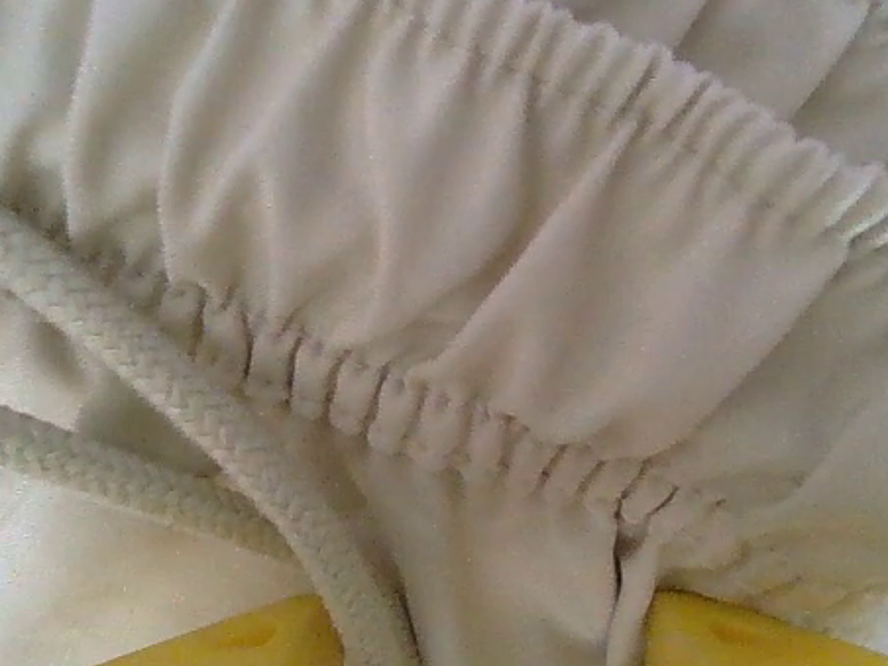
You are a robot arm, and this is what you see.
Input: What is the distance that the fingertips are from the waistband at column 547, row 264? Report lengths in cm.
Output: About 4.8 cm
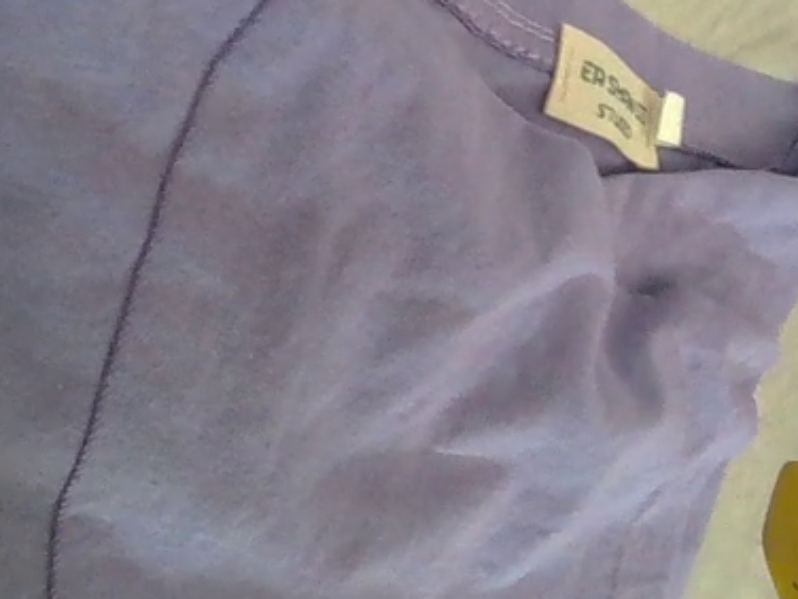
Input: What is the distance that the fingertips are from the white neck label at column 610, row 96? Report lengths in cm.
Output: About 9.7 cm
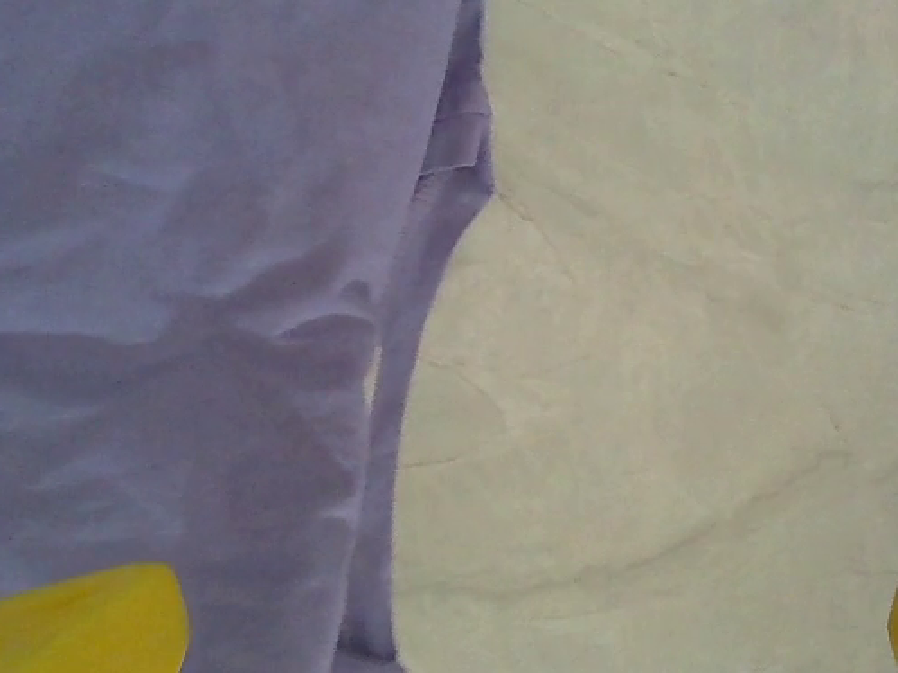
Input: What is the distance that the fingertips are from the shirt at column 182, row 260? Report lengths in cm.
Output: About 14.4 cm
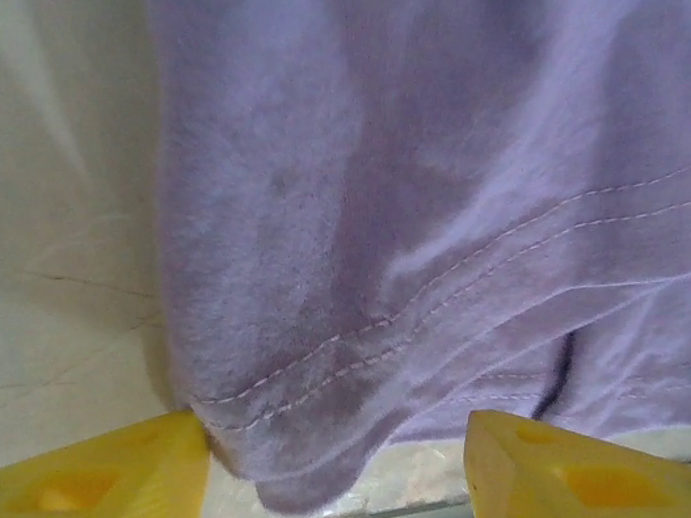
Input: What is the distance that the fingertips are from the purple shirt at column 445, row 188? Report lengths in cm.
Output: About 4.8 cm
